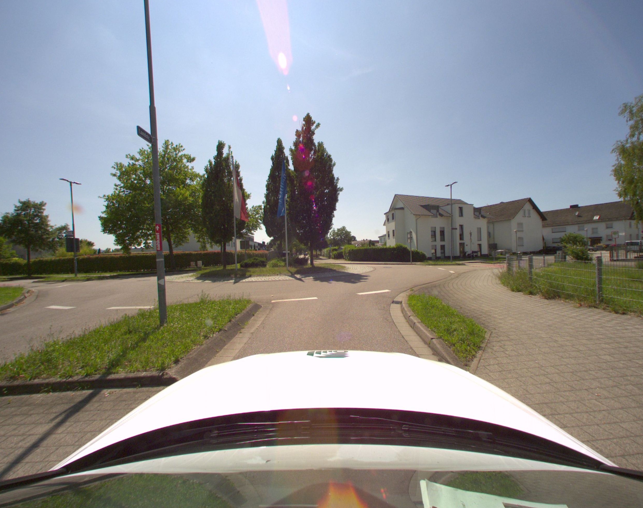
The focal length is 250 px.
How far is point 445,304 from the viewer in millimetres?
6695

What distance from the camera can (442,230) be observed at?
134 feet

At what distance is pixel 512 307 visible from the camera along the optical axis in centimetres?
588

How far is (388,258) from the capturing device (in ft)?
112

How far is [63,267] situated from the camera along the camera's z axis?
1377 inches

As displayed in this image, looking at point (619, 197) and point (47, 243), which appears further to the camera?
point (47, 243)

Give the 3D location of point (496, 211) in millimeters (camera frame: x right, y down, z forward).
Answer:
(36129, -8577, 51507)

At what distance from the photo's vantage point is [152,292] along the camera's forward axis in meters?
11.3

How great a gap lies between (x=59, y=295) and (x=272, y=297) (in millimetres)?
10849

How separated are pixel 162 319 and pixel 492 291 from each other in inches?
366

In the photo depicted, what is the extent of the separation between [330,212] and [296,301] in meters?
11.7

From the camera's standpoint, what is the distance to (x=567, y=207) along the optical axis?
6839 cm

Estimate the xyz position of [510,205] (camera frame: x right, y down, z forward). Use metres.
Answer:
(37.93, -9.59, 50.07)

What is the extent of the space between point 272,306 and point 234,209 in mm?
11963

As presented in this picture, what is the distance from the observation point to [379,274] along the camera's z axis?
15871 mm

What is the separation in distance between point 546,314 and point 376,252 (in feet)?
99.1

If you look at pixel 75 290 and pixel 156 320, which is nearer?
pixel 156 320

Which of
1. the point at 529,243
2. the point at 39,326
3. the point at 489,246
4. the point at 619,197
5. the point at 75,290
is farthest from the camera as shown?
the point at 529,243

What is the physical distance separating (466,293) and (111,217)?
3162 centimetres

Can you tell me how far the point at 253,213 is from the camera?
37554mm

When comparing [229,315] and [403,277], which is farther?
[403,277]

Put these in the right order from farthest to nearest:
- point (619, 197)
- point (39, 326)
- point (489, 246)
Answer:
1. point (489, 246)
2. point (619, 197)
3. point (39, 326)

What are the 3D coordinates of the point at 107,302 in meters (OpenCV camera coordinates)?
(-7.88, 1.78, 9.37)
